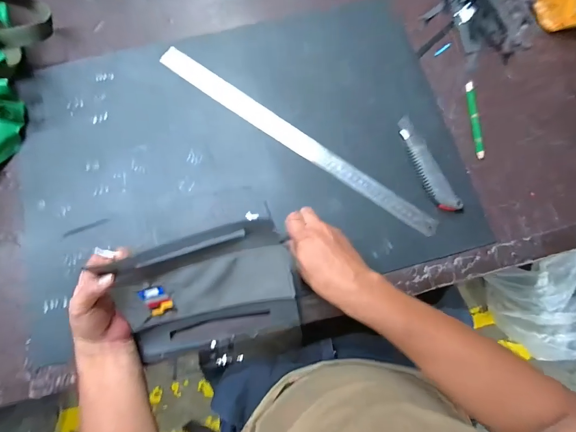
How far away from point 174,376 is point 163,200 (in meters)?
0.924

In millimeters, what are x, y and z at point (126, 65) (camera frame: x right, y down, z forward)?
(-274, -254, 532)

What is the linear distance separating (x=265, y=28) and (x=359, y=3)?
0.172 metres

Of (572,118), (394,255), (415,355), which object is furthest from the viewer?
(572,118)

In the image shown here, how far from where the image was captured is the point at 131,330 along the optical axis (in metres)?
0.409

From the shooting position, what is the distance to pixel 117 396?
380 millimetres

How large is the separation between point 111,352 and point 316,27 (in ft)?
1.982

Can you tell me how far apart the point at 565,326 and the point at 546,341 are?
7.7 centimetres

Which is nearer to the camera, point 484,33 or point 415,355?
point 415,355

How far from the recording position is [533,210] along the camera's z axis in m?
0.480

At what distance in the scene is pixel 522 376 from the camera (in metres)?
0.315

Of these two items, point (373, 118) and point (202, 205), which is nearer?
point (202, 205)

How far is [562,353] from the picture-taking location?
1040mm

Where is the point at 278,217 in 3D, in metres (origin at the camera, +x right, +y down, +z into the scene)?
(-0.015, 0.002, 0.486)

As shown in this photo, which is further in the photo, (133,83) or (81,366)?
(133,83)

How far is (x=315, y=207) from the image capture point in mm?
480

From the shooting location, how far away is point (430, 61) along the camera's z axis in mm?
553

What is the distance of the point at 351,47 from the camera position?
55.9 cm

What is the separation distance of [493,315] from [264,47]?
3.923ft

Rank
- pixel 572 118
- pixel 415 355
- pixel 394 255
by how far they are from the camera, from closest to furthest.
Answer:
pixel 415 355 → pixel 394 255 → pixel 572 118

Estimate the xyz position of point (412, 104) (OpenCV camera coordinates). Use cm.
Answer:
(20.6, -18.5, 52.1)

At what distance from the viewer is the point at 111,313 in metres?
0.393

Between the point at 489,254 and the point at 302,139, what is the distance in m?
0.331
